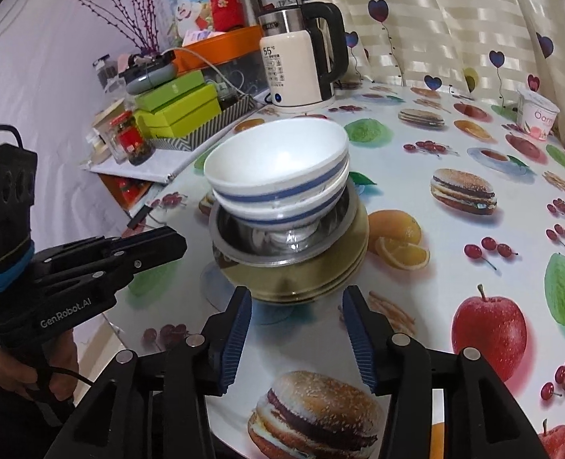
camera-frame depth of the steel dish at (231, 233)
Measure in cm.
Roughly 21.6 cm

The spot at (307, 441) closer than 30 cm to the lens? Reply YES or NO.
YES

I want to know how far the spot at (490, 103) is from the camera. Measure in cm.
Roughly 40.3 cm

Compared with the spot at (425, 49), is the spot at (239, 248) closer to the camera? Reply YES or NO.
YES

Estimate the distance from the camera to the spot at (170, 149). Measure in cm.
Roughly 52.7 cm

